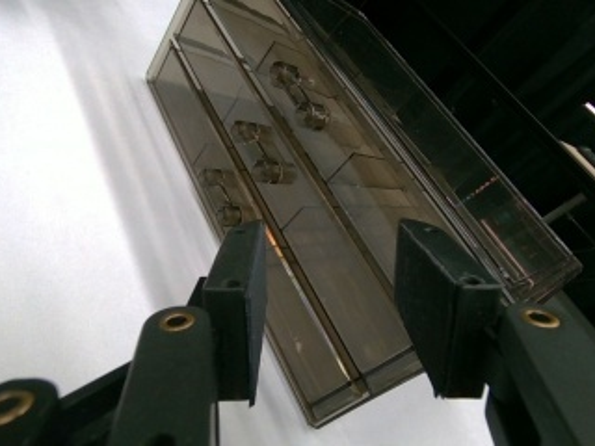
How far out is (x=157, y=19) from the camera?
322mm

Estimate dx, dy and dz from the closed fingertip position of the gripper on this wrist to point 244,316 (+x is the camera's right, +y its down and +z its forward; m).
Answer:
(-0.018, 0.008, -0.042)

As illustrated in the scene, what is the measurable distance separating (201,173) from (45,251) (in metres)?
0.091

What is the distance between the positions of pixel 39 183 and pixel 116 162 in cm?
4.1

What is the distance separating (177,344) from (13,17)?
0.253 meters

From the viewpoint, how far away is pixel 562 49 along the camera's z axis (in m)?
1.562

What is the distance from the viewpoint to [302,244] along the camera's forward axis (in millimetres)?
178

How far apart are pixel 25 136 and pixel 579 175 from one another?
48.58 inches

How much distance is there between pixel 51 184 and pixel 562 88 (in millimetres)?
1863

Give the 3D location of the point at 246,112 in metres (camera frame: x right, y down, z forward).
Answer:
(-0.025, -0.054, 0.199)

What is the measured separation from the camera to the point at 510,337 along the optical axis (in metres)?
0.064

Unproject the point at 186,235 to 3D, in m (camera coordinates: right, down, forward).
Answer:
(-0.056, 0.006, 0.205)

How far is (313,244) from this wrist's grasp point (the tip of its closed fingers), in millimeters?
61

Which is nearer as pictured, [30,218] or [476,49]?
[30,218]

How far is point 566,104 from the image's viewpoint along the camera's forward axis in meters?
1.550

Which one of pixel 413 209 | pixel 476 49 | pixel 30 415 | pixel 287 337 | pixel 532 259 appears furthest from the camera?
pixel 476 49

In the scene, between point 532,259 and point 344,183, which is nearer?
point 344,183

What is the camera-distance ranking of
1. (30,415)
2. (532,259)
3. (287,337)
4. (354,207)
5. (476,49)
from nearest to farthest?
(30,415), (354,207), (287,337), (532,259), (476,49)

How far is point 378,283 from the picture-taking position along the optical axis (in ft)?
0.500

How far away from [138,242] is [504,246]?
7.80 inches

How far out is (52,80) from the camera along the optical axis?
21.3cm

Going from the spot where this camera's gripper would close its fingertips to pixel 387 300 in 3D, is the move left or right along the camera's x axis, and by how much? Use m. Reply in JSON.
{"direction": "right", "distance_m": 0.025}

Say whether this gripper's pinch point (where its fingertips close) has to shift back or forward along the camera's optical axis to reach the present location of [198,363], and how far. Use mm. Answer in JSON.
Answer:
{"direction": "back", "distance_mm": 56}

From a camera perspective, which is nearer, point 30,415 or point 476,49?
point 30,415

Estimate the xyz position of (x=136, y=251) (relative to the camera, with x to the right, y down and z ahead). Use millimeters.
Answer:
(-72, 13, 181)

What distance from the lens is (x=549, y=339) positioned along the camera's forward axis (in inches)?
2.39

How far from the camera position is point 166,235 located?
0.645 ft
